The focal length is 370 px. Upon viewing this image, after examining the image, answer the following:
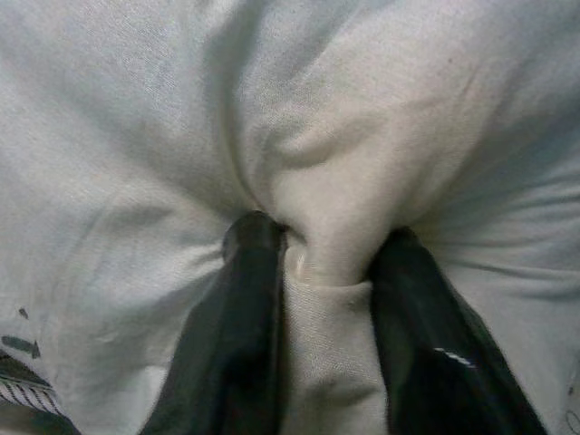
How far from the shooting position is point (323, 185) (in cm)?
7.5

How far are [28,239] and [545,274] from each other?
0.451 feet

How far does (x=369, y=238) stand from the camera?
72mm

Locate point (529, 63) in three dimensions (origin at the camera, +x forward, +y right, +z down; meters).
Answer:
(0.066, 0.043, -0.027)

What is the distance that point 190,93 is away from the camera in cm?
7.9

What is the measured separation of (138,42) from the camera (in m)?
0.077

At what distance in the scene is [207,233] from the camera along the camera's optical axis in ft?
0.303

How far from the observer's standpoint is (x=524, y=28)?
0.211 ft

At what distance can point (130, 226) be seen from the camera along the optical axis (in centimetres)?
9.0

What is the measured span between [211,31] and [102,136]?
3.5 centimetres

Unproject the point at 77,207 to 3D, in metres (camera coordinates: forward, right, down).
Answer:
(0.087, -0.050, -0.001)

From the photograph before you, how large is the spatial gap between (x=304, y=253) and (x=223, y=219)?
25 mm

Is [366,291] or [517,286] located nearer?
[366,291]

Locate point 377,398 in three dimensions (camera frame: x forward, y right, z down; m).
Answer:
(0.074, 0.017, 0.037)

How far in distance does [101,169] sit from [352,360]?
2.76 inches

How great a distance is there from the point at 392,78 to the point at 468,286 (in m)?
0.065

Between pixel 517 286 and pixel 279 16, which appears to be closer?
pixel 279 16

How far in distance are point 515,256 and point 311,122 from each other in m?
0.071

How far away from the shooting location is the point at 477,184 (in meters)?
0.083

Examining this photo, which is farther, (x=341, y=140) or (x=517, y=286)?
(x=517, y=286)

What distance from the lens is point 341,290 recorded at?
0.242 feet
